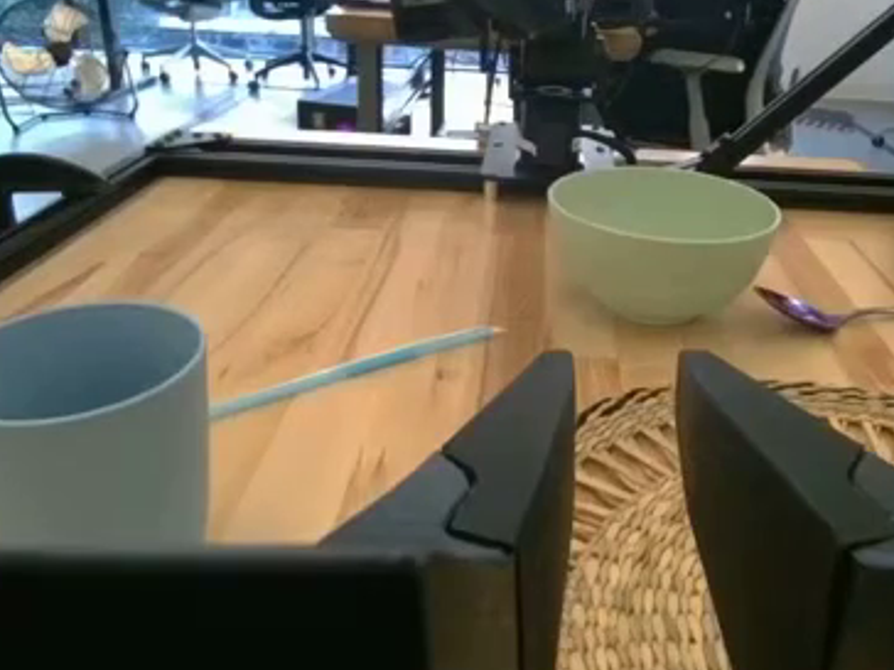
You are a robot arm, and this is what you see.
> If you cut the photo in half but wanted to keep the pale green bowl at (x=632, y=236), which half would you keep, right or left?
right
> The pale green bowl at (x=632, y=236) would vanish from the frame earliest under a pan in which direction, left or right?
left
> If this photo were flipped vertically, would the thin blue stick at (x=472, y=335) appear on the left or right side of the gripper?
left
